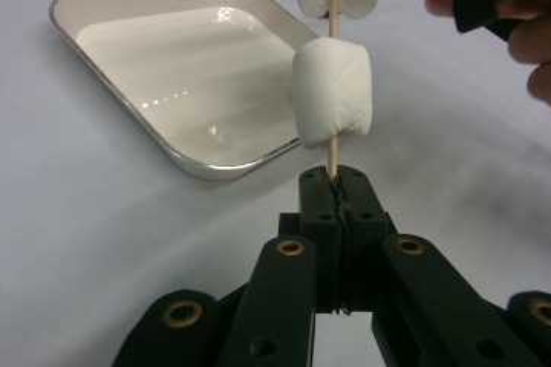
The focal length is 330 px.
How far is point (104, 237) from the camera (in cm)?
13.3
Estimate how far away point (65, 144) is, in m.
0.15
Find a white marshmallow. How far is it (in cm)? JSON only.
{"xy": [331, 75], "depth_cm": 9.6}
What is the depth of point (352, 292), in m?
0.08
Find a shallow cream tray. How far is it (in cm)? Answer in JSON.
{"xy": [189, 57], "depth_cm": 21.3}
